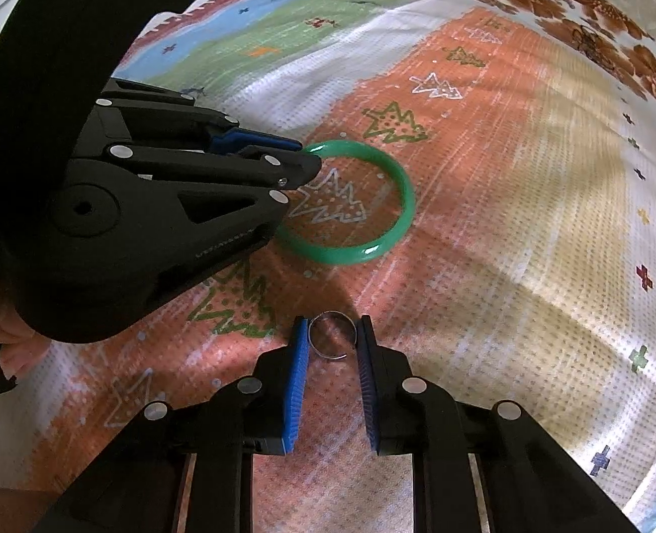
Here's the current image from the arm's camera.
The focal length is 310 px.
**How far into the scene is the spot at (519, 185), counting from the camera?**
Approx. 14.6 cm

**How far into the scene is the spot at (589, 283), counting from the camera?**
Approx. 11.7 cm

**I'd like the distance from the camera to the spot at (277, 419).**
Approx. 7.1 cm

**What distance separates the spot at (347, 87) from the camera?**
Approx. 18.8 cm

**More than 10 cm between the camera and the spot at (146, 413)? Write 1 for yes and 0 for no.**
0

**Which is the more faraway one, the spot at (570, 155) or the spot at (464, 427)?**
The spot at (570, 155)

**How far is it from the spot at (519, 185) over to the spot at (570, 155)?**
Approx. 7.2 cm

